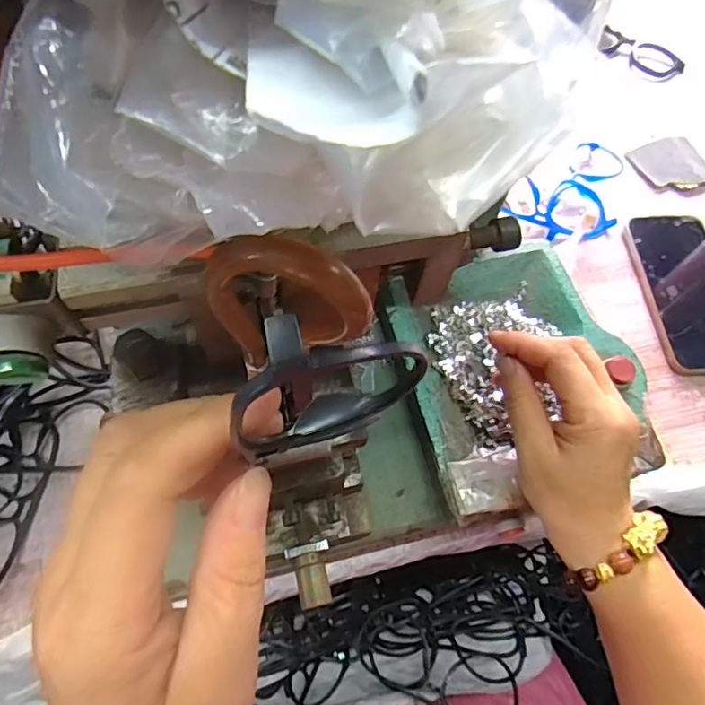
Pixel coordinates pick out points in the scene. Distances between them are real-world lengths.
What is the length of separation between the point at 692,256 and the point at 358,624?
46.3cm

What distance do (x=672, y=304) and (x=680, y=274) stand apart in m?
0.039

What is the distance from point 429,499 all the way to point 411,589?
0.230 meters

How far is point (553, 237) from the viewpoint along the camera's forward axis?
512mm

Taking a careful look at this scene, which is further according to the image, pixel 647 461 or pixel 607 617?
pixel 647 461

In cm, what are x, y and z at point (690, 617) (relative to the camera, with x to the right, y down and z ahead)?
(18.3, 14.2, 31.2)

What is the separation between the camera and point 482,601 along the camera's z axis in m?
0.547

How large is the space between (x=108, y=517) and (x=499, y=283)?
1.168ft

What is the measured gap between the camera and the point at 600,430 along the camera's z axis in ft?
0.968

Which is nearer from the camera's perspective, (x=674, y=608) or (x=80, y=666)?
(x=80, y=666)

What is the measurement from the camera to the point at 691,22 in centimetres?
101.4

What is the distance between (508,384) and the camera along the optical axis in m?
0.336

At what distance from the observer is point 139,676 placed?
0.146 metres

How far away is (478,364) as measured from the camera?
0.403 m

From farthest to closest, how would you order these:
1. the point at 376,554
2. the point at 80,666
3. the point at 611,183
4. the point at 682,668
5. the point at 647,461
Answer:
the point at 611,183, the point at 376,554, the point at 647,461, the point at 682,668, the point at 80,666

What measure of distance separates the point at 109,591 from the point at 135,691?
27 mm

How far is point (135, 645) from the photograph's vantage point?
0.473ft

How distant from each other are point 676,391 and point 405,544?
265mm

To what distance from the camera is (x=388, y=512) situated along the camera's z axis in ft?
1.219

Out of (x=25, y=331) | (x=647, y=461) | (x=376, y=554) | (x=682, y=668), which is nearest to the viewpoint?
(x=25, y=331)

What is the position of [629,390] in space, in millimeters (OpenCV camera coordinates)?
(193, 25, 386)

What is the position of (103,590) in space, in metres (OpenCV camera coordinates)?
(-0.063, 0.059, 0.140)

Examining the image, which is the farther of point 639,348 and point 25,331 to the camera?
point 639,348
